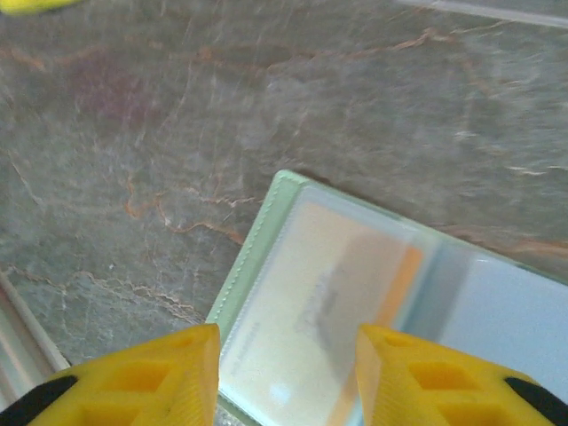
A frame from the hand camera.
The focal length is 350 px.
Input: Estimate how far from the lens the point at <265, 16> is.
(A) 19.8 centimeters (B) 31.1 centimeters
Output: A
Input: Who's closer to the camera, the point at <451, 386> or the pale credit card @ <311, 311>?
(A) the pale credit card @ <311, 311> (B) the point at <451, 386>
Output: B
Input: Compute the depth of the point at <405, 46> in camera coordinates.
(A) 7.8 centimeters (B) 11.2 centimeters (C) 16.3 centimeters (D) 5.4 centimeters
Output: C
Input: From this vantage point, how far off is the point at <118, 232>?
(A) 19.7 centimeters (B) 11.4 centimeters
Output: A
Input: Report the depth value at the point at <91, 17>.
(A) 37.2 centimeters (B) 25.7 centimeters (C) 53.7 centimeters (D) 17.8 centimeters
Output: B
